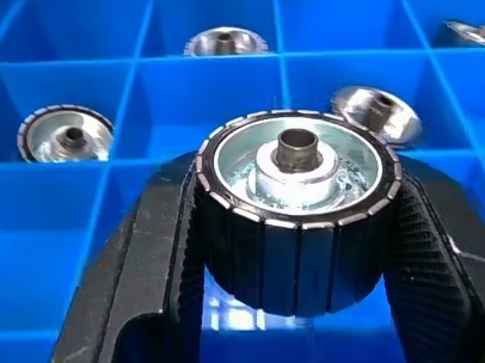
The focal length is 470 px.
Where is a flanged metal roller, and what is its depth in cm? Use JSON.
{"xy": [298, 186], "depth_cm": 7.7}
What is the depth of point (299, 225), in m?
0.070
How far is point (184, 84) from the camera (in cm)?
18.0
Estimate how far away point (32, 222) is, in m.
0.155
